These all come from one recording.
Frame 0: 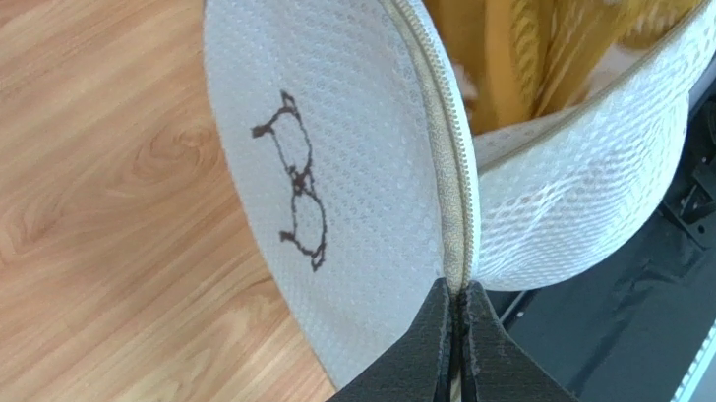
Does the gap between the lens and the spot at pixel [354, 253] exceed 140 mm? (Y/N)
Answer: Y
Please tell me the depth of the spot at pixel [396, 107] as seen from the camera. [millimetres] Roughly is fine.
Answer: 142 mm
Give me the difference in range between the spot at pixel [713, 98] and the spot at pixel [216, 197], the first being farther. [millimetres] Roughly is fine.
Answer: 106 mm
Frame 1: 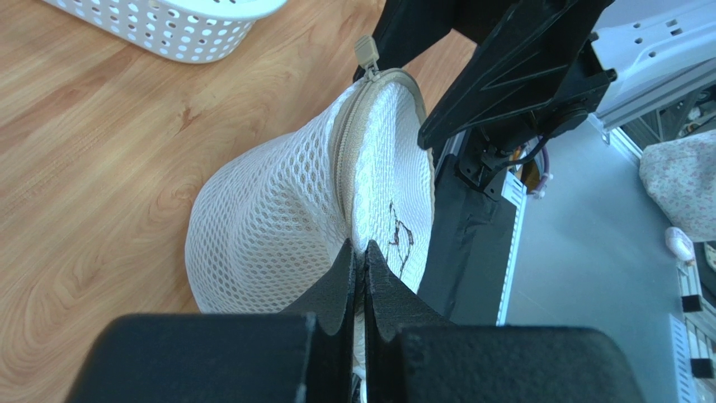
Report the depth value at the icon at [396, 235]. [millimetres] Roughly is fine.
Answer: 189 mm
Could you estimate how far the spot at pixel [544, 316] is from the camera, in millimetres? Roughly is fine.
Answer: 414 mm
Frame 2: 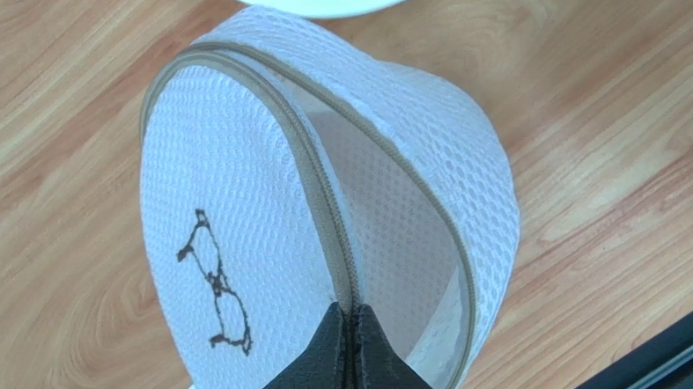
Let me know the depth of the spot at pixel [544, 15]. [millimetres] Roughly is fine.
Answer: 279 mm
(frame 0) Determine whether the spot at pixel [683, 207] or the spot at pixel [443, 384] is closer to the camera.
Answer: the spot at pixel [443, 384]
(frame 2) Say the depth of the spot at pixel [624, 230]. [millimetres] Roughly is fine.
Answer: 282 mm
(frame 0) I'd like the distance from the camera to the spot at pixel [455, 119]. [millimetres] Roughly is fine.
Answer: 132 mm
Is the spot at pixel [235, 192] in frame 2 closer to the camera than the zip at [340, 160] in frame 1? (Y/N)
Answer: N
